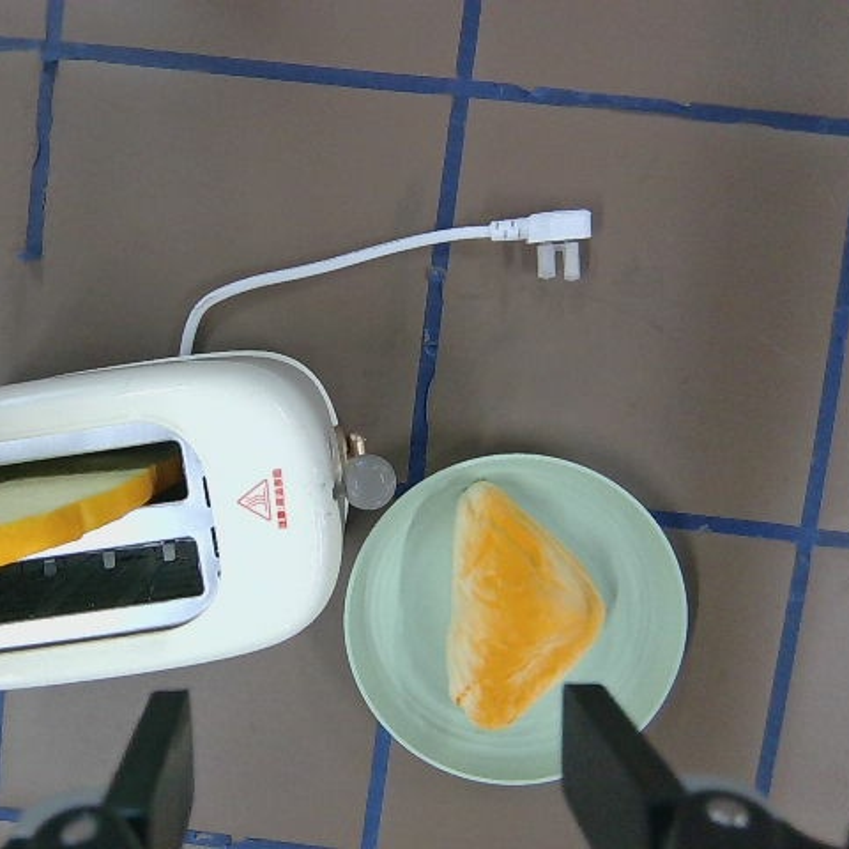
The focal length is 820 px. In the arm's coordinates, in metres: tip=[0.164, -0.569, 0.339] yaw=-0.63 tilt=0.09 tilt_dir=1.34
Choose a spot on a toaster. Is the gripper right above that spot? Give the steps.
Toaster: at (213, 573)
Where the gripper would land: (355, 504)
Error right in the image ~ -0.062 m
Error up in the image ~ -0.009 m
Image right, in the arm's axes = (cos(yaw), sin(yaw)) = (cos(-0.63), sin(-0.63)) = (0.808, -0.589)
Image up, in the arm's axes = (-sin(yaw), cos(yaw)) = (0.589, 0.808)
Move = error right * image right + error up * image up = -0.062 * (0.808, -0.589) + (-0.009) * (0.589, 0.808) = (-0.055, 0.029) m
Goal = tip + move = (0.164, -0.569) + (-0.055, 0.029) = (0.109, -0.540) m
Distance to move = sqrt((-0.055)**2 + 0.029**2) = 0.062 m
Lined up (within 0.02 m)? 0.062 >= 0.02, so no
